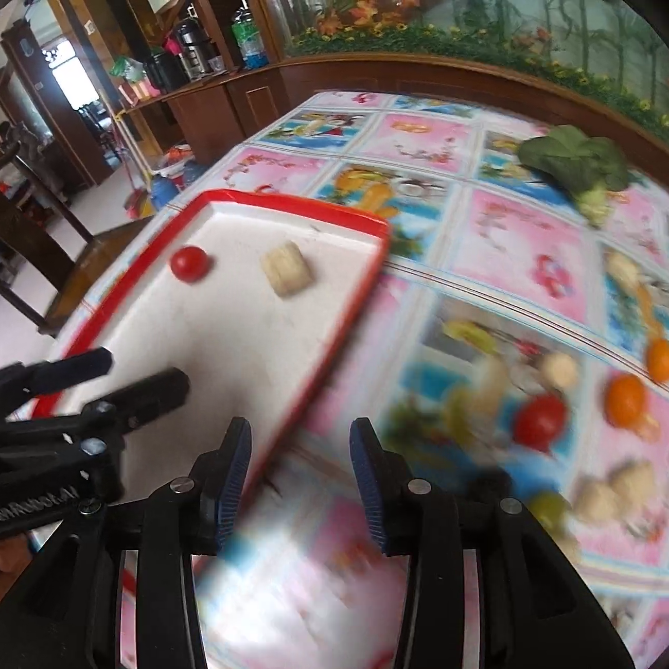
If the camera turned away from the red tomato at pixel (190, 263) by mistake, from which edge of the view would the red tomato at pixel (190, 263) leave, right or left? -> Left
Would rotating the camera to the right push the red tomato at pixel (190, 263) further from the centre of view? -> Yes
